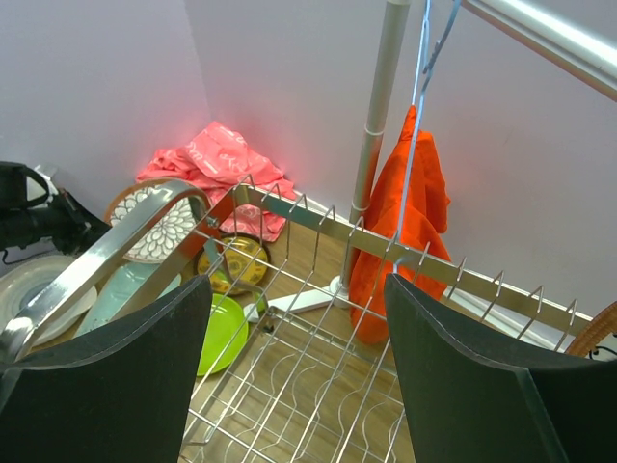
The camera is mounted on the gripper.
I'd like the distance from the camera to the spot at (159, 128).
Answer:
approx. 84.8 cm
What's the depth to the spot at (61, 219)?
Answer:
approx. 61.3 cm
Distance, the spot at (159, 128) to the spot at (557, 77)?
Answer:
approx. 75.4 cm
